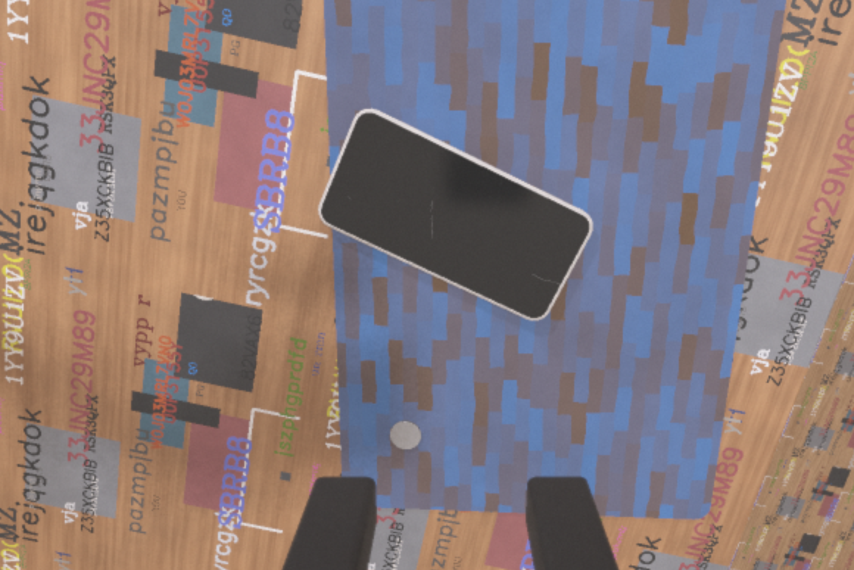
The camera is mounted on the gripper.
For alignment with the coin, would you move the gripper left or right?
left
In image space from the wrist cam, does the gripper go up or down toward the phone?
up
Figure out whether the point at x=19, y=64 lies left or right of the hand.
left
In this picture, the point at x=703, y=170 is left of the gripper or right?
right
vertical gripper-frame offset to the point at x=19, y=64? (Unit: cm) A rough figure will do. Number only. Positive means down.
-9
